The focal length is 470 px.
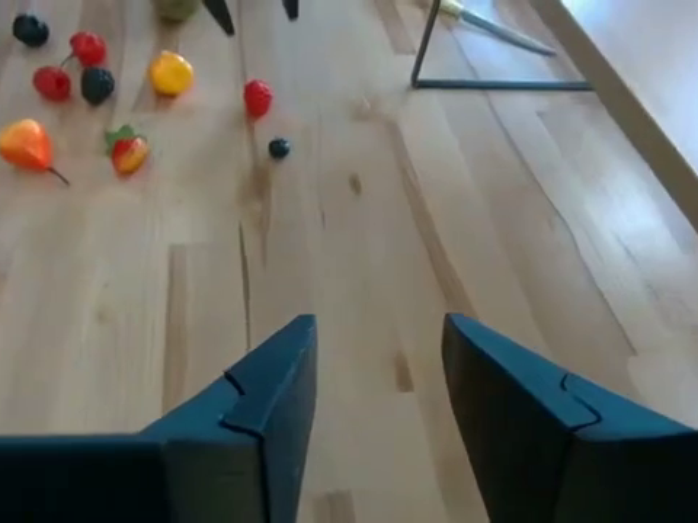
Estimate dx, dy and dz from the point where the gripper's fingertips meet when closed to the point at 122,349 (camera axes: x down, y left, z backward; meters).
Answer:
(0.029, 0.129, -0.141)

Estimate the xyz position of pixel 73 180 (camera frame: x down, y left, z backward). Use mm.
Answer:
(-54, 183, -310)

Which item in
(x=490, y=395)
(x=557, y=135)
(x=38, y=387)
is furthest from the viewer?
(x=557, y=135)

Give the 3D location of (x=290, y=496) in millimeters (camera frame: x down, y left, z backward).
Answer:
(38, 10, -77)

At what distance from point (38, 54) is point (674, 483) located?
48.0 cm

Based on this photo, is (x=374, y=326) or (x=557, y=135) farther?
(x=557, y=135)

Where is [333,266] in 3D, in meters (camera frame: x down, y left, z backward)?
(0.003, 0.010, -0.298)

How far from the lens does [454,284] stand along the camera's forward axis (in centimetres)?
30.3

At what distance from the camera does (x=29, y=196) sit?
0.298m

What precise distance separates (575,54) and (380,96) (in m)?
0.206

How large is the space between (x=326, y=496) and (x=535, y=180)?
0.275 m

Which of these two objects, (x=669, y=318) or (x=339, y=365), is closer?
(x=339, y=365)

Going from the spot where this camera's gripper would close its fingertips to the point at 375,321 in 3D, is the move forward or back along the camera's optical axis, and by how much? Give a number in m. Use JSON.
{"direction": "forward", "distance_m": 0.170}

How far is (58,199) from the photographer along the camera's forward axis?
0.300 meters

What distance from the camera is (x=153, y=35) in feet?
1.361

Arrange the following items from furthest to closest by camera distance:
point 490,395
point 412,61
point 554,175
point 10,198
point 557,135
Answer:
point 412,61
point 557,135
point 554,175
point 10,198
point 490,395

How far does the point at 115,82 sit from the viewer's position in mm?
373

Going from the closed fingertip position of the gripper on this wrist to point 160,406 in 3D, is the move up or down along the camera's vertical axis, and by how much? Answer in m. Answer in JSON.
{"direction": "down", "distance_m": 0.055}

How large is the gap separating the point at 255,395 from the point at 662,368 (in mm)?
301

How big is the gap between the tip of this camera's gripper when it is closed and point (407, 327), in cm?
17.4

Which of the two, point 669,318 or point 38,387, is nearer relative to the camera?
point 38,387

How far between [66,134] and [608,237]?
0.397 metres

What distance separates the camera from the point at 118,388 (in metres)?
0.238

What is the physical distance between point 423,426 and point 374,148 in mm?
210

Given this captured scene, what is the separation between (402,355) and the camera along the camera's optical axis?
0.269m

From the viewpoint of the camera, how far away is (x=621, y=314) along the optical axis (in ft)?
1.001

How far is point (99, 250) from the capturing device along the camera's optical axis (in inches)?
11.12
